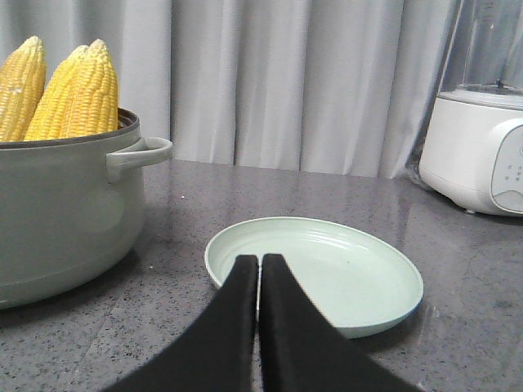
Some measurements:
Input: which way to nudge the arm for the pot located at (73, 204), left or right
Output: left
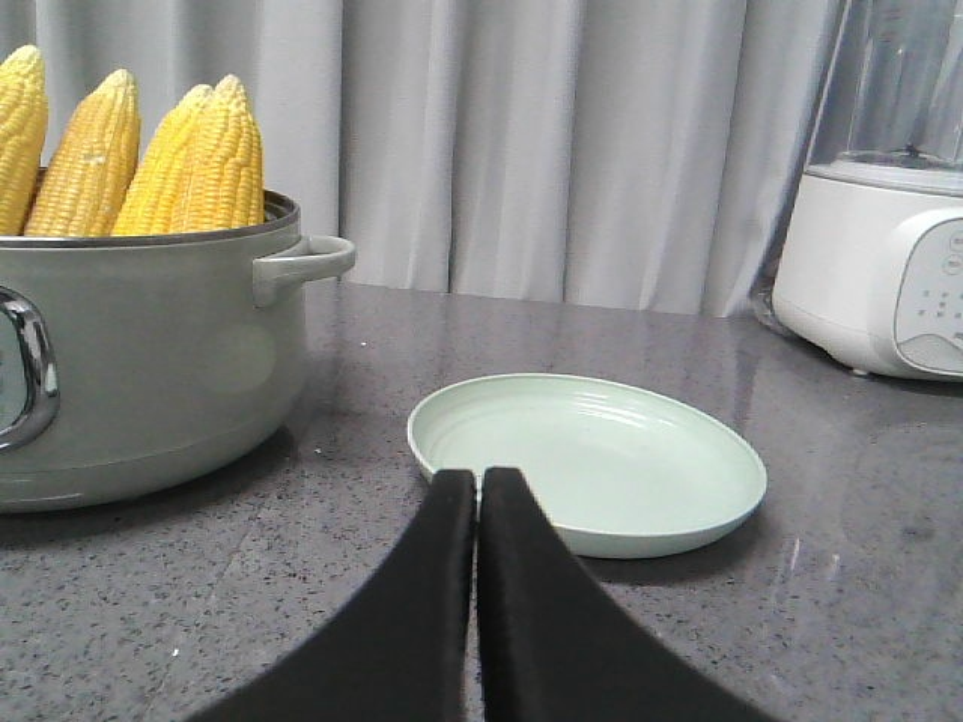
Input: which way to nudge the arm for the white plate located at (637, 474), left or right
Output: right
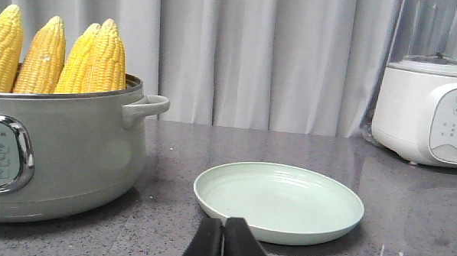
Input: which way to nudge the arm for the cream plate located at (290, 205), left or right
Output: right
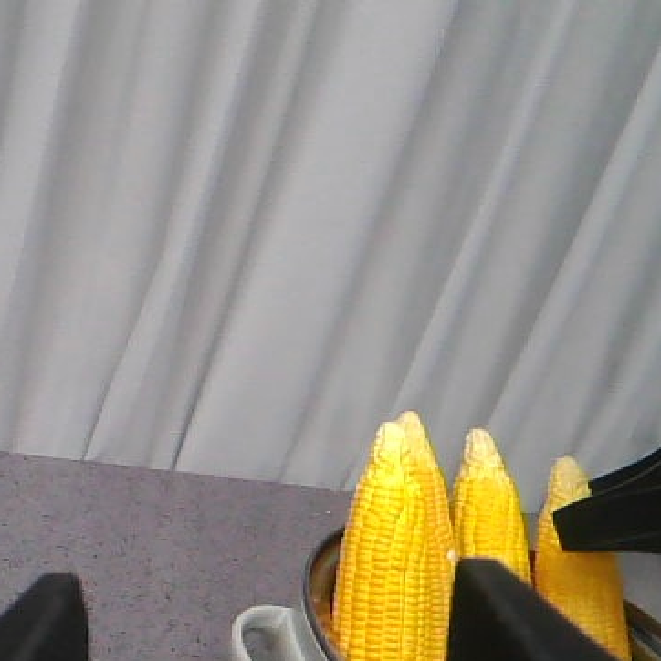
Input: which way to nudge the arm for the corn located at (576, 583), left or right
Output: right
